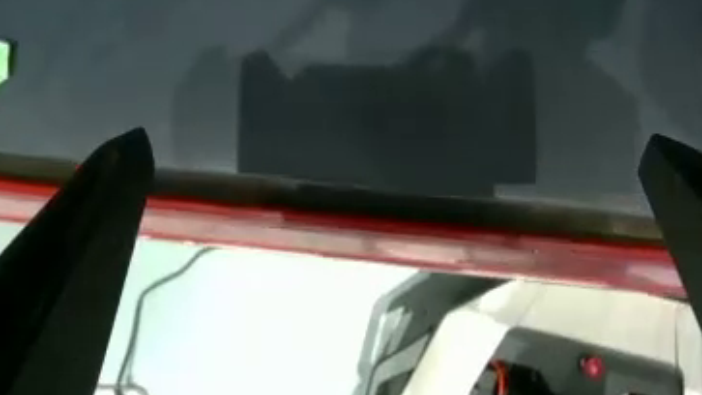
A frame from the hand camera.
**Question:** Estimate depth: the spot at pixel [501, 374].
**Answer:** roughly 87.9 cm

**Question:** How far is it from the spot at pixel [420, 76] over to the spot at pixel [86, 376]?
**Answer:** roughly 12.3 cm

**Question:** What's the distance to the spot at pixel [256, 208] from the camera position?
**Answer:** roughly 19.5 cm

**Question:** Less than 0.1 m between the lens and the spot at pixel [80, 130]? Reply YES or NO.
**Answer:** NO

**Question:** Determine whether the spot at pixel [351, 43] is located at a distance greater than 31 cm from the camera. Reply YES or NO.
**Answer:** NO

